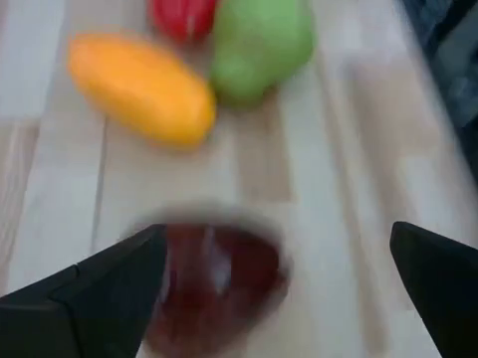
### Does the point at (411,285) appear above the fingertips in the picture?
No.

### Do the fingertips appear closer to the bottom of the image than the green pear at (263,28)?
Yes.

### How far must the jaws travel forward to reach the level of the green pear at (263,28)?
Roughly 13.5 centimeters.

